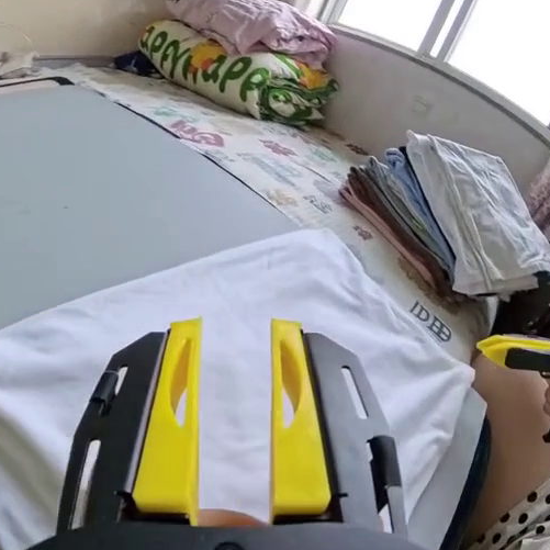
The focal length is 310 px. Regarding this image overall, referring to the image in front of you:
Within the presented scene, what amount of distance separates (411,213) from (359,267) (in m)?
0.288

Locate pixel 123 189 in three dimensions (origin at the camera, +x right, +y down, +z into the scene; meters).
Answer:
(-0.221, -0.133, 0.417)

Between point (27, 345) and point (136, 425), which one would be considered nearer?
point (136, 425)

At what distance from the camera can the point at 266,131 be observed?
1.087 meters

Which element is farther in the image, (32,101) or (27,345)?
(32,101)

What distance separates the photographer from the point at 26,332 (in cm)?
20.5

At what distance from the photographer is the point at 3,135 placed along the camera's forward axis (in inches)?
17.89

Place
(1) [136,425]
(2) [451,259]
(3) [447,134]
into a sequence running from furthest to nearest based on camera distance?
(3) [447,134], (2) [451,259], (1) [136,425]

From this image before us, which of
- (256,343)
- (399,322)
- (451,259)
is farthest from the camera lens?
(451,259)

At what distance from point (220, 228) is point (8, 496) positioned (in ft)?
1.246

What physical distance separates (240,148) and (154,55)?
1.129 meters

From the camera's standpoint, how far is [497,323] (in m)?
0.715

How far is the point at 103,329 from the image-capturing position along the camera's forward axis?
0.239 metres

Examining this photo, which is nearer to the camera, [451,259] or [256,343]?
[256,343]

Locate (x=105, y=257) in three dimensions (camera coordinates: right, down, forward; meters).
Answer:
(-0.183, -0.023, 0.305)

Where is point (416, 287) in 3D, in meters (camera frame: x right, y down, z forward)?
(0.273, 0.017, 0.566)

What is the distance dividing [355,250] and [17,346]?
0.533 meters

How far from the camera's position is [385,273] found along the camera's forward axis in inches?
21.80

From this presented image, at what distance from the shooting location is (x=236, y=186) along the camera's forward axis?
54.7cm

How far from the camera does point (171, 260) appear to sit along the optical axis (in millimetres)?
338

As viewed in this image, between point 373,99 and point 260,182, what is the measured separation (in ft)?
3.672

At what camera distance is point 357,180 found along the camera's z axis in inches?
29.21

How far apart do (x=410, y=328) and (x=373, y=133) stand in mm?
1308
